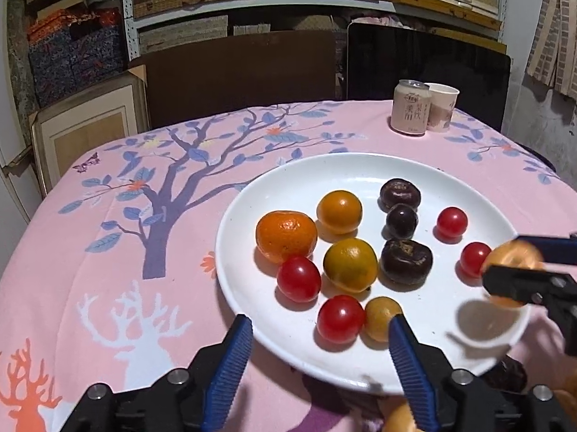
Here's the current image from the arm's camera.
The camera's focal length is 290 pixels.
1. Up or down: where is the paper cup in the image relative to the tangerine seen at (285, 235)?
up
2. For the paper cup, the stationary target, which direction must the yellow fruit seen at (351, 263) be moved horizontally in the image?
right
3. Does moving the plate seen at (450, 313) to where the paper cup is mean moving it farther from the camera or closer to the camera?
farther
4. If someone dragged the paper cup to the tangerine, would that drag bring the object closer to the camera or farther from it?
closer
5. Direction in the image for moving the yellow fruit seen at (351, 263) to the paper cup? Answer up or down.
up
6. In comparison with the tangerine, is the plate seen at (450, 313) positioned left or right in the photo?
right
